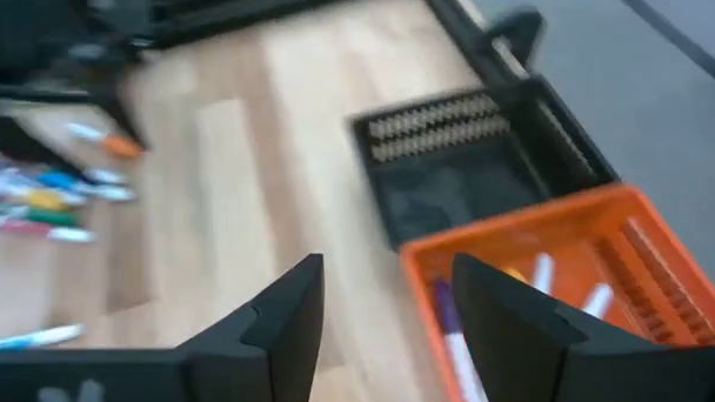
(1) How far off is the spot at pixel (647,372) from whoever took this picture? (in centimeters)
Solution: 4.4 cm.
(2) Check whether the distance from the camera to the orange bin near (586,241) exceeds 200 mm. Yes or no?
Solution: Yes.
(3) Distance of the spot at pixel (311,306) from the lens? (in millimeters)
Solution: 85 mm.
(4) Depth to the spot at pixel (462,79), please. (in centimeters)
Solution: 36.8 cm.
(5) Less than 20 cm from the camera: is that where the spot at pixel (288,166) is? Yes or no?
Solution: No.
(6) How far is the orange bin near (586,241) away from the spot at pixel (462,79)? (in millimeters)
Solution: 185 mm.
